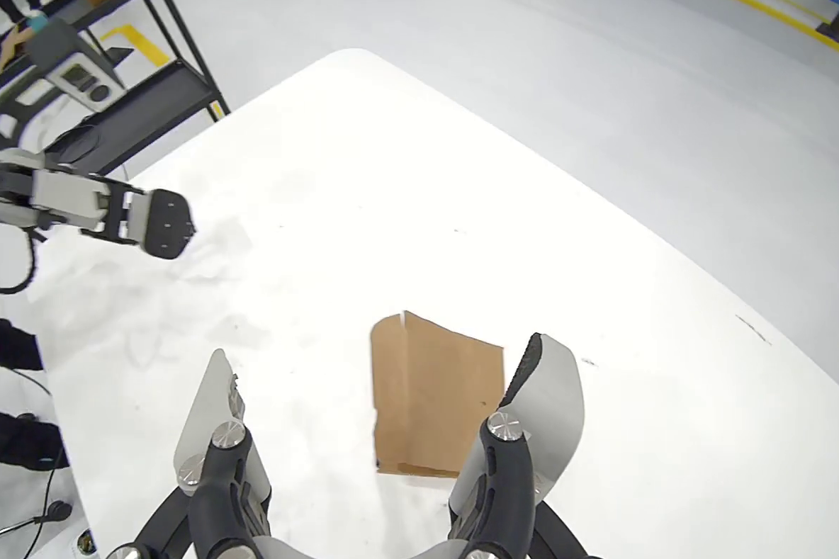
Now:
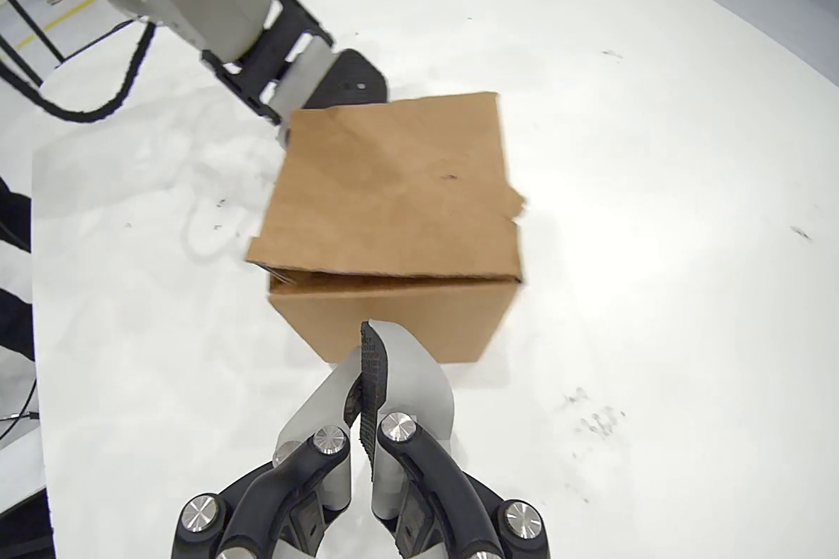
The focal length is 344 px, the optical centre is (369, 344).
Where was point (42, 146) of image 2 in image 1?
[44, 334]
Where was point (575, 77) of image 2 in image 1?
[442, 253]
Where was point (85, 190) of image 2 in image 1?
[94, 377]
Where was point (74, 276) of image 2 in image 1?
[103, 454]
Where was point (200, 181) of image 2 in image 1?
[186, 366]
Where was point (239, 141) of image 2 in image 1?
[210, 329]
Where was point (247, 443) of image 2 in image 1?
out of view
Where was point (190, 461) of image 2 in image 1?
out of view
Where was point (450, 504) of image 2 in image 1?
on the gripper
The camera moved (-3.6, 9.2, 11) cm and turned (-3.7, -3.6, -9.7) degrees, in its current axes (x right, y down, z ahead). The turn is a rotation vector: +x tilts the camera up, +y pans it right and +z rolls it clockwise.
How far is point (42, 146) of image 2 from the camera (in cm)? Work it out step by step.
Same point in image 1: (44, 334)
Lens distortion: too large to triangulate
Estimated depth ≈ 31.9 cm
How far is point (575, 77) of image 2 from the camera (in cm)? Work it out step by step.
Same point in image 1: (442, 253)
Lens distortion: too large to triangulate
Estimated depth ≈ 22.3 cm
